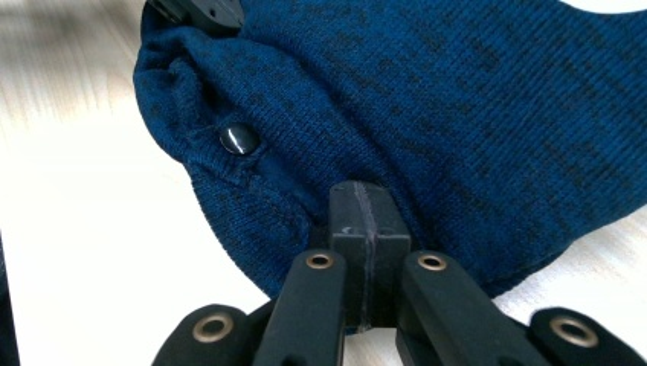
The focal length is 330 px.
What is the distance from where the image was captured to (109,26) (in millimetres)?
209

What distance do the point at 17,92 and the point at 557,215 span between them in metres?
0.27

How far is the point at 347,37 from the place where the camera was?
0.09 m

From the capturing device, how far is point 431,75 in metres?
0.09

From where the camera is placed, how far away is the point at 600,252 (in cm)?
11.3

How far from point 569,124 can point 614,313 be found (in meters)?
0.07

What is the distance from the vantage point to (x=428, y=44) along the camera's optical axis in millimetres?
85

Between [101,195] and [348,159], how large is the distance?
0.402 ft

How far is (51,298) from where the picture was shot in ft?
0.43

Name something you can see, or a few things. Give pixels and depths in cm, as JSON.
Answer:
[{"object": "dark button", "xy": [238, 139], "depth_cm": 9.8}]

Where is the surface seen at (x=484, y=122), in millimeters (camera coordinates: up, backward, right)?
(15, -82, 40)

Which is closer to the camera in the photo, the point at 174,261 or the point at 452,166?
the point at 452,166

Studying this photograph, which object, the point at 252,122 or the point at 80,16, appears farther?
the point at 80,16

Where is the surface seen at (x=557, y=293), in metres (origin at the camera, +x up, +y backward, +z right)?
(-0.037, -0.108, 0.077)

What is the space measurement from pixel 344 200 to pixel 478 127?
0.04 metres

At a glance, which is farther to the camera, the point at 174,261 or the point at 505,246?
the point at 174,261

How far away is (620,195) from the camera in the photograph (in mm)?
74

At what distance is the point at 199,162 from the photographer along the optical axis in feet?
0.32
